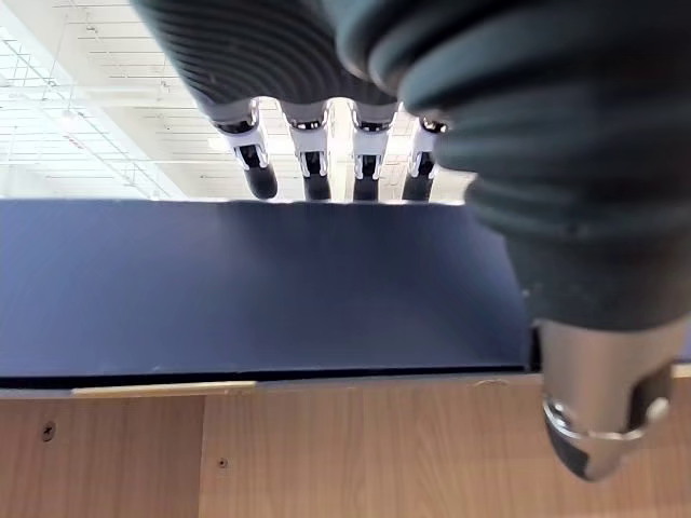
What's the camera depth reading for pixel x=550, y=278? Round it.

6 centimeters.

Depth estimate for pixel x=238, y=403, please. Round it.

39 centimeters.

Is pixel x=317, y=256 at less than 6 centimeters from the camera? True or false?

False.

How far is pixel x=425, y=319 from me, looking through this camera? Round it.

10 centimeters.

